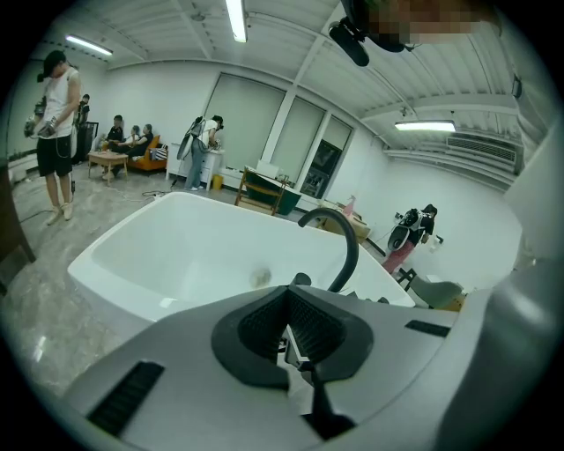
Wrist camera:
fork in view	no
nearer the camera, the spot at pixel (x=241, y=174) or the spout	the spout
